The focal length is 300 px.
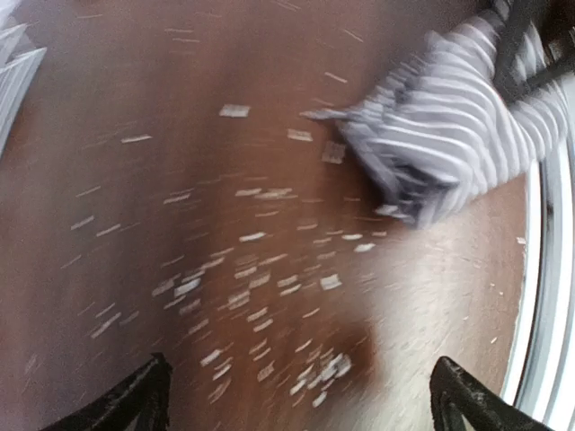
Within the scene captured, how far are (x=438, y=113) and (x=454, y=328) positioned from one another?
4.19 inches

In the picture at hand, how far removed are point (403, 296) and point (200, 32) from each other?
0.215m

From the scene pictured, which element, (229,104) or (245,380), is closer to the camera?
(245,380)

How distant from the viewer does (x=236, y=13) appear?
180 millimetres

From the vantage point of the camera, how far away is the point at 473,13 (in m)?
0.167

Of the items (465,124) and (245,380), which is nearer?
(465,124)

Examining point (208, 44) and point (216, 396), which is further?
point (208, 44)

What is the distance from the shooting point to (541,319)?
0.452 ft

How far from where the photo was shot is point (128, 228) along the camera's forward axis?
158 millimetres

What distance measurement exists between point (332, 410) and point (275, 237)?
0.308 ft

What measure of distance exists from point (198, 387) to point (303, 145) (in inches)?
5.58

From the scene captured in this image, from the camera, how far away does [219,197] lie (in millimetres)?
156

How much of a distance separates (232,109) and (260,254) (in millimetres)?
86

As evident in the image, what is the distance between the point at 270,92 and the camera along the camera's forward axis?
165 mm

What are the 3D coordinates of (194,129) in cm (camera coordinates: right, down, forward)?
(-5.9, -5.5, 16.5)

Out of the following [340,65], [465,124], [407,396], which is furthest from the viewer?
[340,65]

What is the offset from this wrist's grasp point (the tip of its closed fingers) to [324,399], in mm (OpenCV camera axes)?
(14, 35, 40)

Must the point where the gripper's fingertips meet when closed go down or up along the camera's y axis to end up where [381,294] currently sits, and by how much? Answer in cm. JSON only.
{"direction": "up", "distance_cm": 1.8}

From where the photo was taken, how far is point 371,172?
15.1 centimetres

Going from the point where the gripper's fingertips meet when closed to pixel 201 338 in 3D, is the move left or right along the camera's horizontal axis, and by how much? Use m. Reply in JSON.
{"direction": "left", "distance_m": 0.050}

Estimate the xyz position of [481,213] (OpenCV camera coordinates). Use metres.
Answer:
(0.100, -0.006, 0.143)

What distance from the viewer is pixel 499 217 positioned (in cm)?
14.1

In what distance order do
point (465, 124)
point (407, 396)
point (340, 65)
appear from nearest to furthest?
point (465, 124) < point (407, 396) < point (340, 65)

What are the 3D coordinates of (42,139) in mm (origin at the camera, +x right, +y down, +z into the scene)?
(-205, -68, 179)

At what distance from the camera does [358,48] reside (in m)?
0.166

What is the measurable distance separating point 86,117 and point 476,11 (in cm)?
30.9

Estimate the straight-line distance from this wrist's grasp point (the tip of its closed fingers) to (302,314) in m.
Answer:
0.050
